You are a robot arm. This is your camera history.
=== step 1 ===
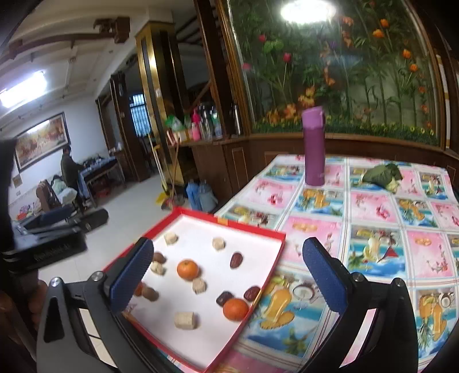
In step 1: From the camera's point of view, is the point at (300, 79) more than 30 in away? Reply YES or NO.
YES
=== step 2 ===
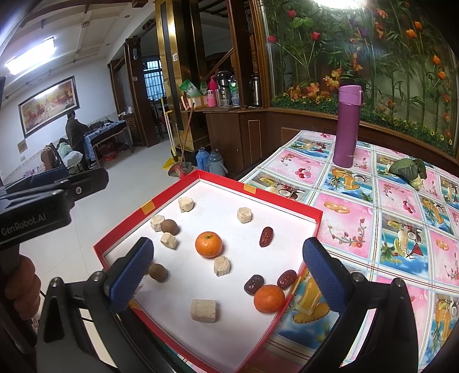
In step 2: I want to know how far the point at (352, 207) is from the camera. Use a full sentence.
The point at (352, 207) lies at roughly 10.9 in from the camera.
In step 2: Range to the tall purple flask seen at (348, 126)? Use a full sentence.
The z-distance from the camera to the tall purple flask seen at (348, 126) is 13.6 in.
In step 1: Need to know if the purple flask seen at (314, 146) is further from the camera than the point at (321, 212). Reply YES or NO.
YES
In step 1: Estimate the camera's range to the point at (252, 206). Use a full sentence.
The scene depth at the point at (252, 206) is 17.4 in.
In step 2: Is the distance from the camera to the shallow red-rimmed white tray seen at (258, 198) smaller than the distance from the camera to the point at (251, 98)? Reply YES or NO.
YES
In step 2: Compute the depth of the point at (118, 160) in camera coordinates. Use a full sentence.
The point at (118, 160) is at a depth of 120.5 in.
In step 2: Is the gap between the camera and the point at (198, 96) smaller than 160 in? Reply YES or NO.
YES
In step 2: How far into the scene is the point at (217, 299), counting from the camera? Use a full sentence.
Looking through the camera, the point at (217, 299) is about 6.9 in away.
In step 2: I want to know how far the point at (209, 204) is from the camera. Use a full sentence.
Seen from the camera, the point at (209, 204) lies at a depth of 12.5 in.
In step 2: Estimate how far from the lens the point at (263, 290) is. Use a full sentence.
The estimated depth of the point at (263, 290) from the camera is 6.3 in.
